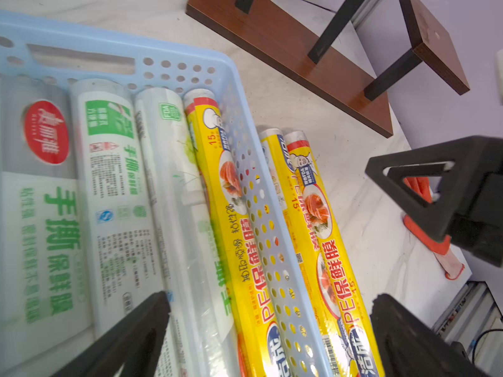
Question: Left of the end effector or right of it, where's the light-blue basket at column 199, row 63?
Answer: Left

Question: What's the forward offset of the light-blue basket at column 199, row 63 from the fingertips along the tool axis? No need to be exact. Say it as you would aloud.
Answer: One hundred eighty-five millimetres

